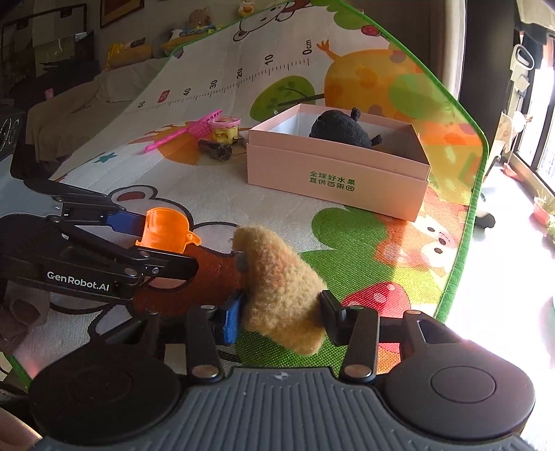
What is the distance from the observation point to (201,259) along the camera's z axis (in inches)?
8.18

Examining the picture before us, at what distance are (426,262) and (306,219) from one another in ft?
0.413

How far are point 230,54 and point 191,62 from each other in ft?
0.603

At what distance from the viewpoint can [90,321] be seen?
5.77 inches

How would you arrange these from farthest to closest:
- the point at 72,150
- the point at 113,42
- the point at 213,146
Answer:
1. the point at 113,42
2. the point at 72,150
3. the point at 213,146

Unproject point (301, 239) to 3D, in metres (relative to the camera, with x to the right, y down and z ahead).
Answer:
(0.018, 0.005, 0.232)

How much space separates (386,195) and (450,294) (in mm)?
119

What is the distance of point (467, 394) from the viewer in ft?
0.124

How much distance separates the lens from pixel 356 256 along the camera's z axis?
21.7 cm

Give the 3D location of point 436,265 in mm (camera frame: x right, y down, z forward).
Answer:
(145, 29, 210)

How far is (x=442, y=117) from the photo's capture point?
38.8 cm

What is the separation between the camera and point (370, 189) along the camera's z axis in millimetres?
253

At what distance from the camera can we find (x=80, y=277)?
93 mm

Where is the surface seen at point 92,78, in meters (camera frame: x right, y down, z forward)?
(-1.746, -1.442, 1.575)

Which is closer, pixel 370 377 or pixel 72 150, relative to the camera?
pixel 370 377

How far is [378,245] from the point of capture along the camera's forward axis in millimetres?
230

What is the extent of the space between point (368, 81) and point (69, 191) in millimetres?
526

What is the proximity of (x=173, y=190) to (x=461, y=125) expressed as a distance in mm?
505

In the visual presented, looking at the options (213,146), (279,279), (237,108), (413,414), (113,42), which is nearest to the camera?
(413,414)

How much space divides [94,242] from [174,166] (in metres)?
0.265

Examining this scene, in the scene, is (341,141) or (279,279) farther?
(341,141)

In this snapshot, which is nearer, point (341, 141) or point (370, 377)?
point (370, 377)

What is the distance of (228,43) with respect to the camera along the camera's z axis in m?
0.629
